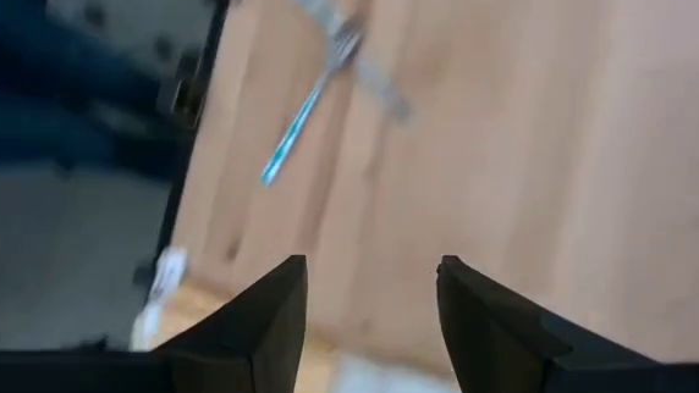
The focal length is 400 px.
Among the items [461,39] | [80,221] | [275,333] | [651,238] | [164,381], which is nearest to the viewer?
[164,381]

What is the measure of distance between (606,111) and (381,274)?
0.273 meters

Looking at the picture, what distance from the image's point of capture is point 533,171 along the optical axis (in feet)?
1.315

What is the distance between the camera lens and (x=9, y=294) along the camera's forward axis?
1.507 meters

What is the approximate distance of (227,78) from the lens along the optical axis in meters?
0.487

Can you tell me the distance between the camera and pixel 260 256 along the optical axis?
1.489 ft

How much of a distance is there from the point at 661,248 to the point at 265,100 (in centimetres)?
43.3

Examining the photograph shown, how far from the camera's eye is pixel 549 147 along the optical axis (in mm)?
400

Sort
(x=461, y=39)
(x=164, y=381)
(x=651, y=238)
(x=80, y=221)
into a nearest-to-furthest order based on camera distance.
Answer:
(x=164, y=381), (x=651, y=238), (x=461, y=39), (x=80, y=221)

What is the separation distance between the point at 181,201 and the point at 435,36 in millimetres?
358

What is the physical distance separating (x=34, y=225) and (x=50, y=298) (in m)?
0.304

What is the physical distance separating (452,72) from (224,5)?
0.989ft

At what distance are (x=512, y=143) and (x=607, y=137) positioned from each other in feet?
0.283

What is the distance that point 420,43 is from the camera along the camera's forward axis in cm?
44.0

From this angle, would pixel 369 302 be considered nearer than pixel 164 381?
No

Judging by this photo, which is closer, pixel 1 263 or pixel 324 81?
pixel 324 81

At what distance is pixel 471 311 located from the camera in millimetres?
85

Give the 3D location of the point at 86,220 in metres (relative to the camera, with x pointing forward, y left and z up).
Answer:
(1.454, 1.003, -0.091)

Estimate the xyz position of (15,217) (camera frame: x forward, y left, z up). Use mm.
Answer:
(1543, 1365, -87)

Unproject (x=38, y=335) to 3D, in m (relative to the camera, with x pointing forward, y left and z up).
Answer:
(1.455, 1.200, -0.535)

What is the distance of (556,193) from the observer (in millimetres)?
394

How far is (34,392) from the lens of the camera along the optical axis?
0.033m
